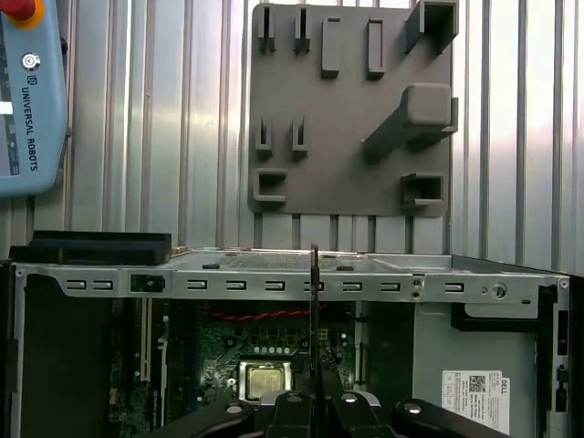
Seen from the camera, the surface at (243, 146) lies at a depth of 37.5cm.
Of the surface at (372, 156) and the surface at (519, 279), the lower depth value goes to the surface at (519, 279).
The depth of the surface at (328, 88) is 37.1cm.
